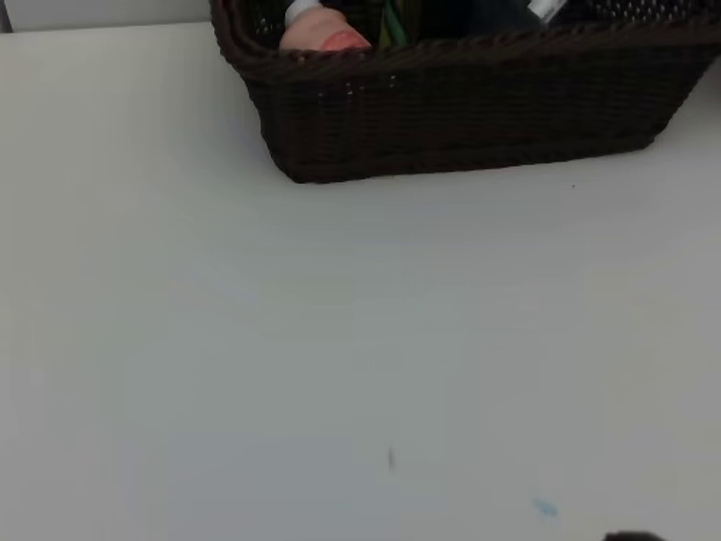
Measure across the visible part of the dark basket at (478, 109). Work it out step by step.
Physical size ≈ 23.7 cm
Edges: (248, 91), (689, 91)
Size in pixels = 689 − 248 = 441 px
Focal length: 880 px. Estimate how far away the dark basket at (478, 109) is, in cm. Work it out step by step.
Distance = focal length × physical size / size in pixels = 880 × 23.7 / 441 = 47.3 cm
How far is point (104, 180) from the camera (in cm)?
52.7
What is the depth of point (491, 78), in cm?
44.8
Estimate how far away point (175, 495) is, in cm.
39.5
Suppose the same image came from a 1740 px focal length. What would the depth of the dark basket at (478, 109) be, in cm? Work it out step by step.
Distance = focal length × physical size / size in pixels = 1740 × 23.7 / 441 = 93.5 cm
